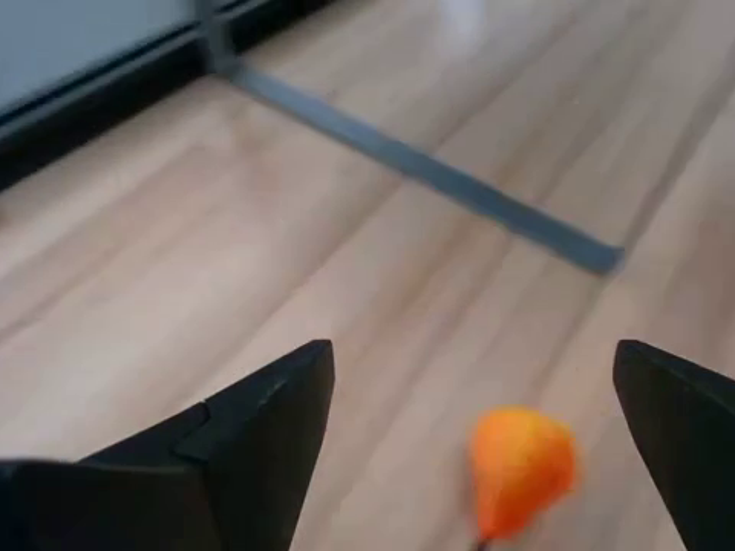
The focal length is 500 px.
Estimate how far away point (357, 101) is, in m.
0.244
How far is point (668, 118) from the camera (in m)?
0.251
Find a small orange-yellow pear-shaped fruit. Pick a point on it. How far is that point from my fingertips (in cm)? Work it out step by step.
Where the fingertips would meet: pixel (478, 367), depth ≈ 11.0 cm
Small orange-yellow pear-shaped fruit: pixel (522, 446), depth ≈ 12.7 cm
Forward = object depth - fingertip depth = 12.7 - 11.0 = 1.7 cm
Right of the fingertips ≈ 1.3 cm
Down from the fingertips ≈ 2.3 cm
Straight-line distance = √(forward² + right² + down²) = √(1.7² + 1.3² + 2.3²) = 3.1 cm
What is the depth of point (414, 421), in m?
0.154
